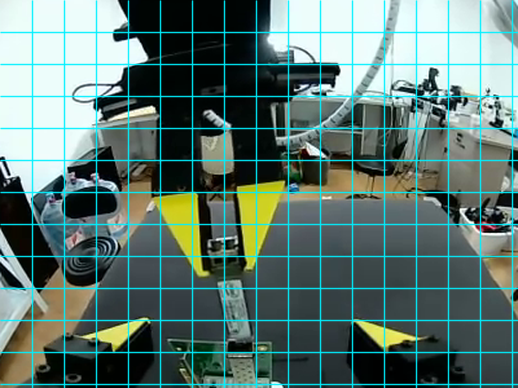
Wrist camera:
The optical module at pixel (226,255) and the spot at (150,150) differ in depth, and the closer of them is the optical module at pixel (226,255).
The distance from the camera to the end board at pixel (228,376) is 16.0 cm.
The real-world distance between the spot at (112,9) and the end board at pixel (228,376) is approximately 358.6 cm.
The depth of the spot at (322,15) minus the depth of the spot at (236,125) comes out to 215.3 cm.
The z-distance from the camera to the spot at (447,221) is 49.2 cm.
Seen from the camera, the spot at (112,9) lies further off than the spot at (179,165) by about 217.7 cm.
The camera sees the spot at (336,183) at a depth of 243.7 cm.
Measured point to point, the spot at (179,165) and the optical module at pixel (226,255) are 4.8 cm apart.
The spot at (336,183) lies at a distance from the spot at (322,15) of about 172.2 cm.
